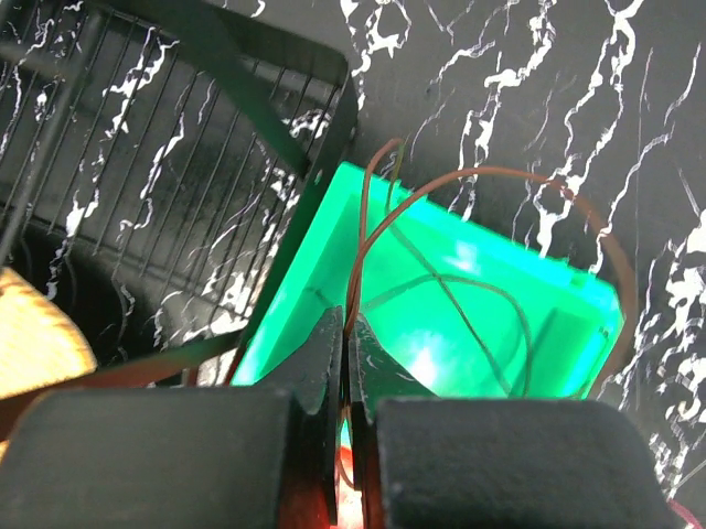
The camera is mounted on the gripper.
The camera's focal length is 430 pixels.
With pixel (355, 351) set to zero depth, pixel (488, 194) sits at 0.173 meters.
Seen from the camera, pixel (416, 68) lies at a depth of 0.279 meters.
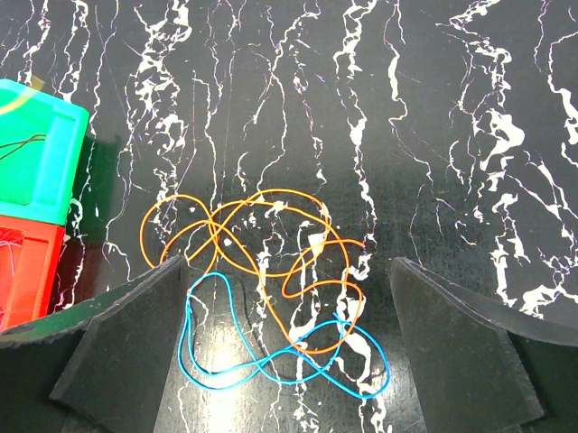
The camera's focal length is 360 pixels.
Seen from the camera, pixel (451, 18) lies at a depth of 0.339 meters.
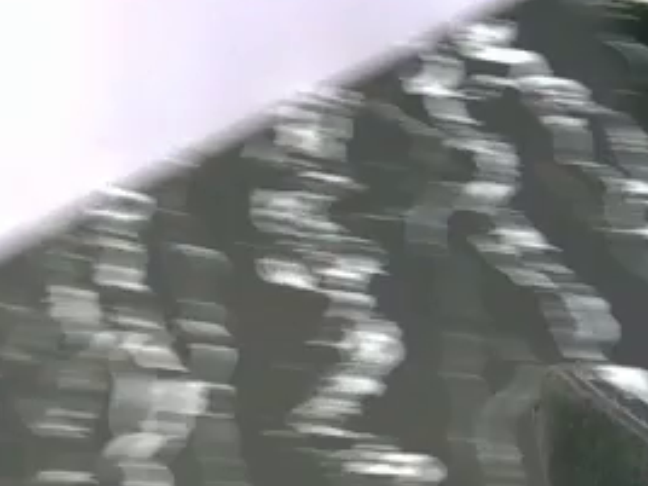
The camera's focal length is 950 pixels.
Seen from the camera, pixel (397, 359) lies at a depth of 0.463 meters.
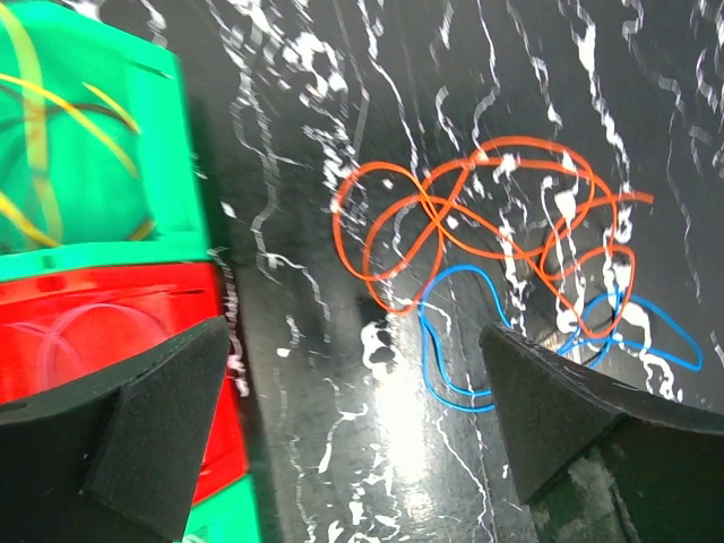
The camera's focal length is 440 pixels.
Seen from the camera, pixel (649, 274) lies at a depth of 0.299 meters.
